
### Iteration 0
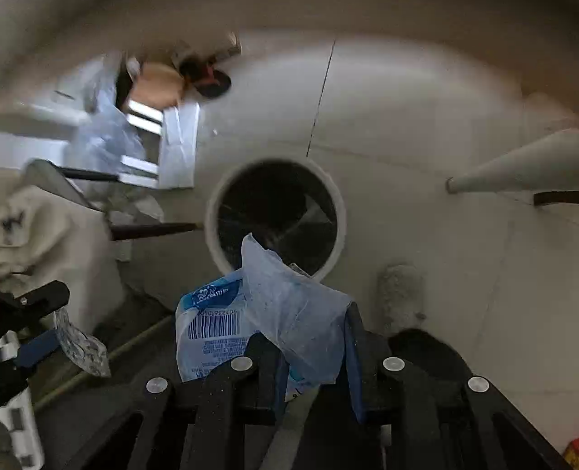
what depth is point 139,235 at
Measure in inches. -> 21.1 in.
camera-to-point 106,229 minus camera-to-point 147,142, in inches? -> -15.4 in.
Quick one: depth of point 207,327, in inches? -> 5.5 in.
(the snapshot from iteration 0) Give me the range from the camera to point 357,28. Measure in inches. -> 25.3 in.
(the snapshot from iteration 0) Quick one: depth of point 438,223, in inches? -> 25.6 in.

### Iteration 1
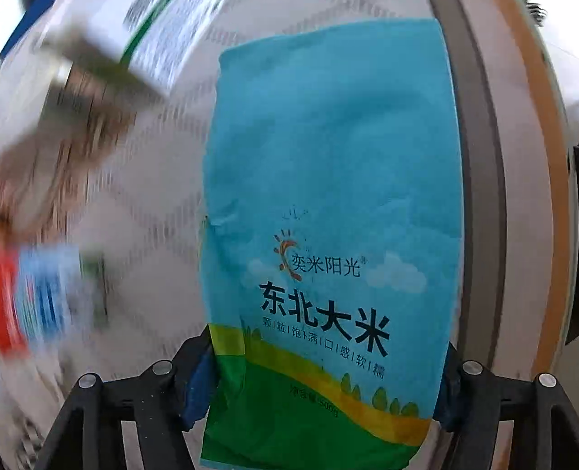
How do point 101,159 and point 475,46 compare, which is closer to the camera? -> Point 475,46.
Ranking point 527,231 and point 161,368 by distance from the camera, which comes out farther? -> Point 527,231.
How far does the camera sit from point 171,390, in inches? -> 2.6 in.

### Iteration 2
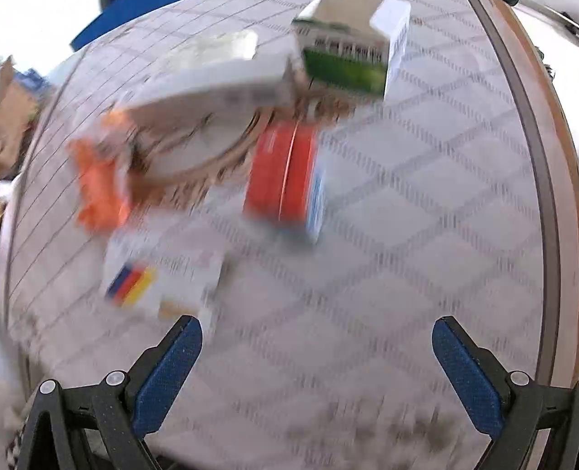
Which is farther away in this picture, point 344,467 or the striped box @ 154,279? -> The striped box @ 154,279.
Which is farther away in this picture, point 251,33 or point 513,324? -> Point 251,33.
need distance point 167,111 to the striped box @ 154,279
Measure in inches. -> 6.9 in.
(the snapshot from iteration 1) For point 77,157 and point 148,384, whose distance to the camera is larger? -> Point 77,157.
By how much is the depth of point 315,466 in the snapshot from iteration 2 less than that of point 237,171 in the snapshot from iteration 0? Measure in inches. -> 12.6 in.
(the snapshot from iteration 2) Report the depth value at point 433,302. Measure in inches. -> 7.8 in.
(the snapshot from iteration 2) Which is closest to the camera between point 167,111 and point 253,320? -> Point 253,320.
